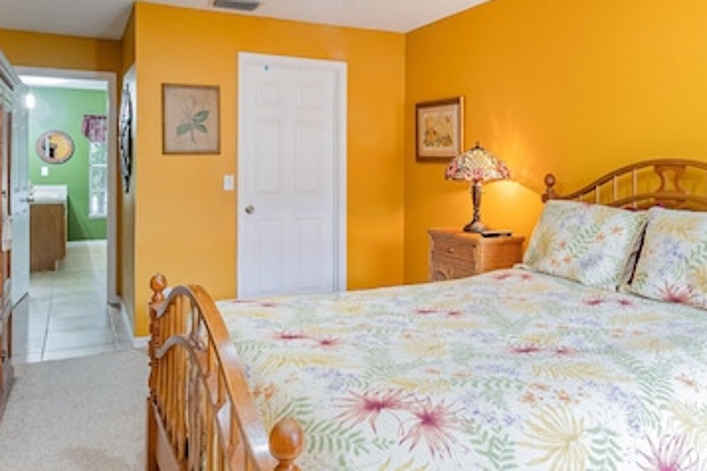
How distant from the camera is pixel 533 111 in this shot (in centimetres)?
383

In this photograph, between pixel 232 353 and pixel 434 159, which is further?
pixel 434 159

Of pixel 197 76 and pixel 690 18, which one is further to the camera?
pixel 197 76

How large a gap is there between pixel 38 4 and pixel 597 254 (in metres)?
4.00

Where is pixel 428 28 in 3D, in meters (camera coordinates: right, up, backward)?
(0.61, 1.68, -4.84)

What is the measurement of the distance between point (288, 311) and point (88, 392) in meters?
1.98

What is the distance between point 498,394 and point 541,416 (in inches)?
4.5

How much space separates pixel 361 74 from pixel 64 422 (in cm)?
327

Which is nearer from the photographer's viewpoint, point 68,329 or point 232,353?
point 232,353

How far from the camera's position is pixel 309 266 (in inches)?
199

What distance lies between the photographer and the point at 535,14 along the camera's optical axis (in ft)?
12.2

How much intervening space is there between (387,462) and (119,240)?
4.89 meters

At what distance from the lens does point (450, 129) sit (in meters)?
4.63

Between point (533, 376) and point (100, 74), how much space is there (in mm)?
4947

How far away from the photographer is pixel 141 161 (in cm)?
432

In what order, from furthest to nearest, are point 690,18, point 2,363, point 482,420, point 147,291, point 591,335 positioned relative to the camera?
point 147,291 → point 2,363 → point 690,18 → point 591,335 → point 482,420

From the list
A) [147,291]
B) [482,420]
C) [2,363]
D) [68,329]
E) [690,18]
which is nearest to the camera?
[482,420]

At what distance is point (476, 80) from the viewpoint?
170 inches

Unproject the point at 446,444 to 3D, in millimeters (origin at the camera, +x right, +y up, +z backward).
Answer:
(205, -452, -1372)

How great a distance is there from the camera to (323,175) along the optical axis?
198 inches

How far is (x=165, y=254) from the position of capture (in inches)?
176

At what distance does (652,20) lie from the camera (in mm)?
3015

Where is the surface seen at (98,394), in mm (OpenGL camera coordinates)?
(-1472, -911, -3690)
